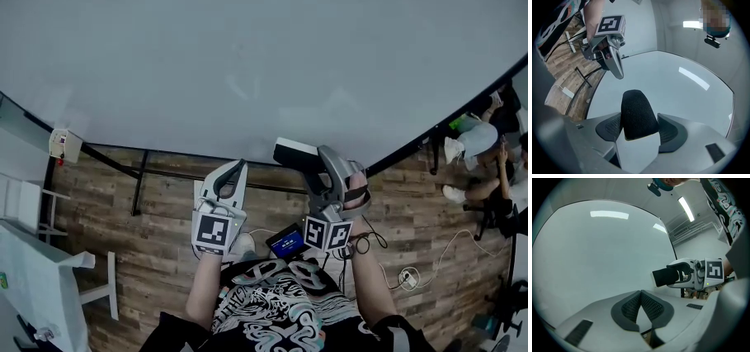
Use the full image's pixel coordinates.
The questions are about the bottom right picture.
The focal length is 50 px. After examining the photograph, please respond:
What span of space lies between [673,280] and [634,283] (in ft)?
0.445

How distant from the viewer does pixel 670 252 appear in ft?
1.073

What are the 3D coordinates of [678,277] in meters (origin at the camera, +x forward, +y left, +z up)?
(0.168, -0.141, -0.046)

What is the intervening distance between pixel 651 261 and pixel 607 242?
0.187m

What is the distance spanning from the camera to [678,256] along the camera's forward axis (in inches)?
115.81

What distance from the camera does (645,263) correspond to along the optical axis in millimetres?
203

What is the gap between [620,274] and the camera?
0.150 metres

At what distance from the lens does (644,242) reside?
0.758ft

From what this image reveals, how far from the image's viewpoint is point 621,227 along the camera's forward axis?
0.193m

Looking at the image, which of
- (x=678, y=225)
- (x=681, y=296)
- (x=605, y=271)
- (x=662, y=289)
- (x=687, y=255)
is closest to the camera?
(x=605, y=271)

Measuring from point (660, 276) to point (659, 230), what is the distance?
0.349 metres

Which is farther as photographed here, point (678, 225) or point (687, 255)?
point (687, 255)

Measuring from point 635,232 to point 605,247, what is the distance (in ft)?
0.511

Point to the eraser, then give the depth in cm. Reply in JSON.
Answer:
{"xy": [665, 276], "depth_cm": 16.0}

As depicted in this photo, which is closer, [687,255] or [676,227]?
[676,227]

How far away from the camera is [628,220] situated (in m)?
0.219

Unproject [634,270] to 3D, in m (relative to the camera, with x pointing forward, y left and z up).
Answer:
(0.175, 0.024, -0.018)

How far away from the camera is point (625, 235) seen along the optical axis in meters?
0.191
